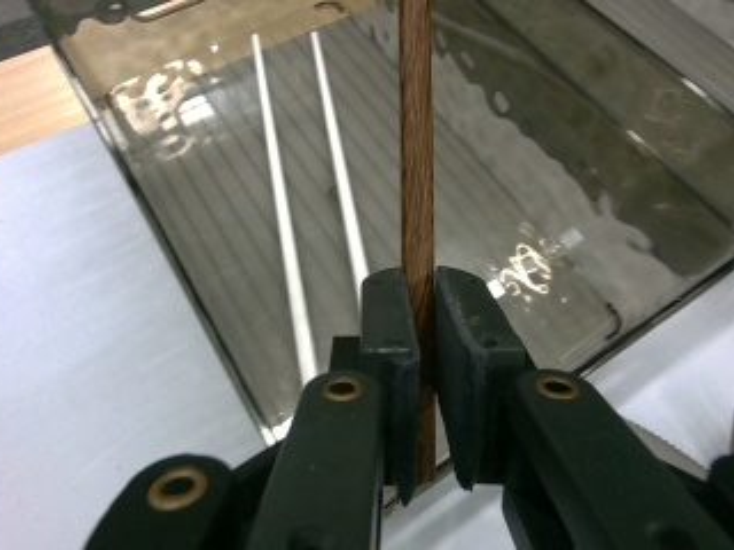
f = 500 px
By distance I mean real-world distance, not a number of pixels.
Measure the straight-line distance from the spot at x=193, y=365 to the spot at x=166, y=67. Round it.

0.18 m.

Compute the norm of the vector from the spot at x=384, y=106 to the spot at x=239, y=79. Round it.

0.08 m.

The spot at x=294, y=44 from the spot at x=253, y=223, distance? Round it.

0.12 m.

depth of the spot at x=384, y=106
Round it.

0.27 m.

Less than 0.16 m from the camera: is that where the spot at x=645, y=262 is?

No.

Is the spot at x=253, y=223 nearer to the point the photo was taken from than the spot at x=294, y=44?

Yes.

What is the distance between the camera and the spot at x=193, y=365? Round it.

0.21 m.

